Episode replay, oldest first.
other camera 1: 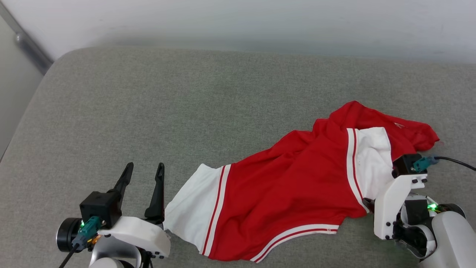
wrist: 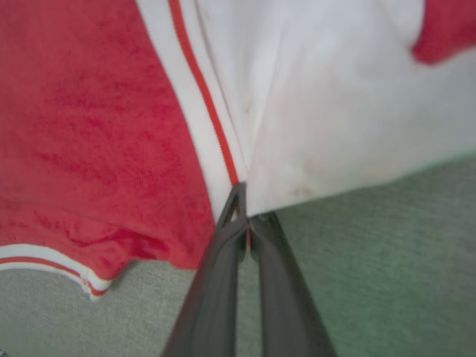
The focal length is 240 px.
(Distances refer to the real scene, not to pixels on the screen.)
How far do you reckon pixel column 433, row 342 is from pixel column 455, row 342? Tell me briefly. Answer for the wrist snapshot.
Around 9 millimeters, point to point.
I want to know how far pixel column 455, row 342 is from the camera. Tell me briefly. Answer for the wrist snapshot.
89 millimeters or so.
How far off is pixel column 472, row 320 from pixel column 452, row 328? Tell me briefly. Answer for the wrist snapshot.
Just about 8 millimeters.
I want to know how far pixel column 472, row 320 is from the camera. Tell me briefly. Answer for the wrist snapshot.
85 millimeters from the camera.
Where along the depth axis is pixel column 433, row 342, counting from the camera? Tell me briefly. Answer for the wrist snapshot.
Somewhere near 89 millimeters.
